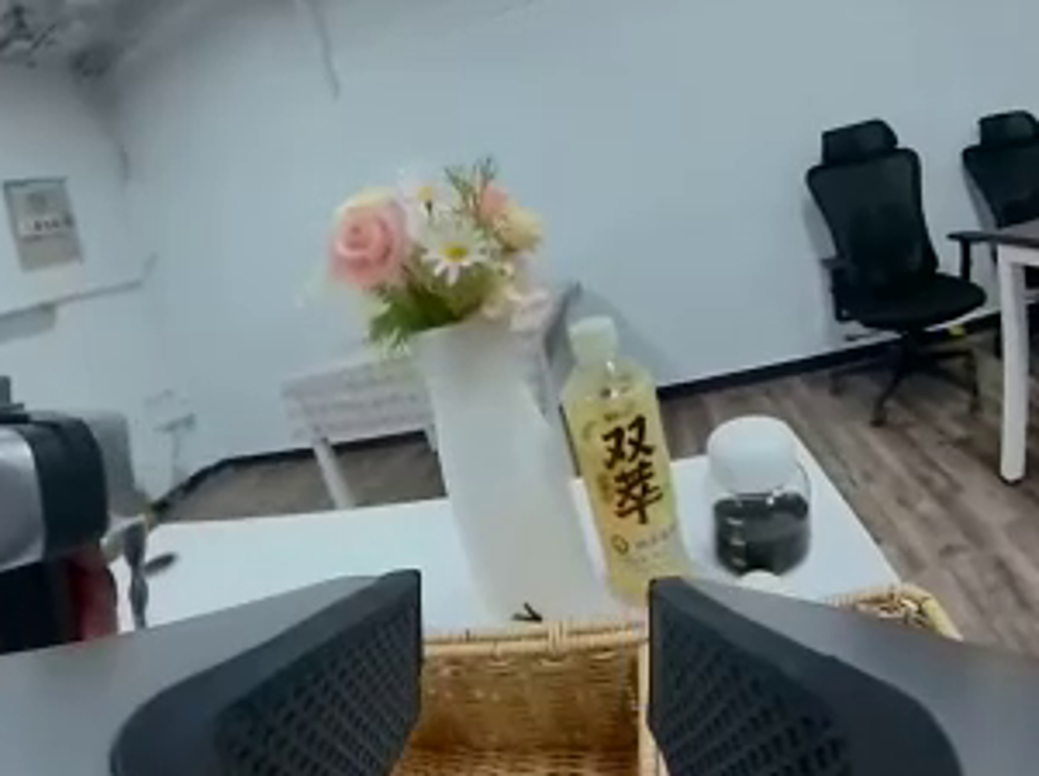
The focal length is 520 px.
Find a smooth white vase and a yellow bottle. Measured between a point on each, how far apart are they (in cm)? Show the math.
Smooth white vase: pixel (502, 456), depth ≈ 33.6 cm
Yellow bottle: pixel (609, 401), depth ≈ 31.1 cm
Difference in the image plane ≈ 7.8 cm
Depth difference = 33.6 - 31.1 = 2.5 cm
Total distance = √(difference in the image plane² + depth difference²) = √(7.8² + 2.5²) = 8.2 cm
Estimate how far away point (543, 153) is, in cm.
229.7
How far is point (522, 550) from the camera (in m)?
0.34
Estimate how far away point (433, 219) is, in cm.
25.3
